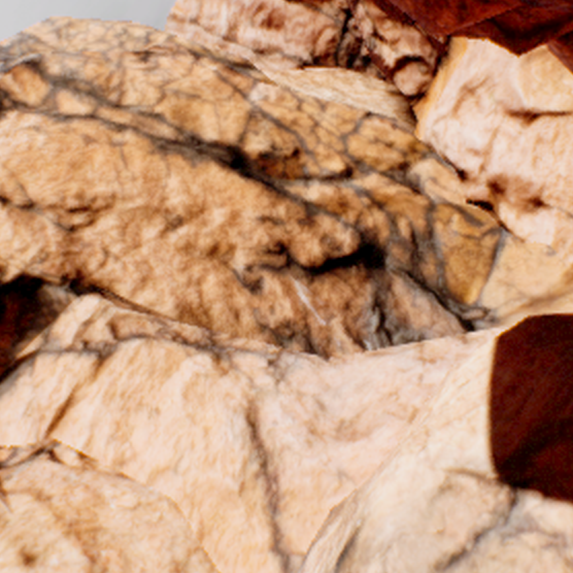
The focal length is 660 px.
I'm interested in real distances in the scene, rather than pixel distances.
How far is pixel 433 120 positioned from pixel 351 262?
676 centimetres

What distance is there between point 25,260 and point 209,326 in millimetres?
4936

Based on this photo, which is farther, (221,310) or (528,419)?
(221,310)

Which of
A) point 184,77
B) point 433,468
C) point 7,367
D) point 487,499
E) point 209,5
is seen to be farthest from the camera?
point 209,5

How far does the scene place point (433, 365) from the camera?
12005 millimetres

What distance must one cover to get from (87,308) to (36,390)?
215 cm

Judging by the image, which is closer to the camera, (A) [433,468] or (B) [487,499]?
(B) [487,499]

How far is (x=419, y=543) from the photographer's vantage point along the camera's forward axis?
5437mm

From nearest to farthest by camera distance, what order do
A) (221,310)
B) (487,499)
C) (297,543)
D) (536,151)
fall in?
(487,499) < (297,543) < (221,310) < (536,151)

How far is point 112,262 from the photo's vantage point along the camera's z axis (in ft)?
57.9

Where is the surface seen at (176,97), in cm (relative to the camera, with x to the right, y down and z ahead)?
(-371, -645, 2157)

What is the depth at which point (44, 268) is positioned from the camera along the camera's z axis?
16846 millimetres

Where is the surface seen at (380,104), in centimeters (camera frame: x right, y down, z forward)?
(484, -952, 3285)

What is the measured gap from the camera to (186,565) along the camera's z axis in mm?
11105

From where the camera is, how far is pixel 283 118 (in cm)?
2241

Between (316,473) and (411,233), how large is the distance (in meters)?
12.0

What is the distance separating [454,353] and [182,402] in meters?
5.26

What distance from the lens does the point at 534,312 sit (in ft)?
65.8

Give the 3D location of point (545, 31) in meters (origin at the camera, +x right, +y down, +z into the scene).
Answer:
(2.15, -2.13, 5.20)

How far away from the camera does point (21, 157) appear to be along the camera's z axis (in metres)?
18.8

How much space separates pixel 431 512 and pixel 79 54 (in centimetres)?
2056

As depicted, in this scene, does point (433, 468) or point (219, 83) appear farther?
point (219, 83)

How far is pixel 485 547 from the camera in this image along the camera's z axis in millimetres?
5281
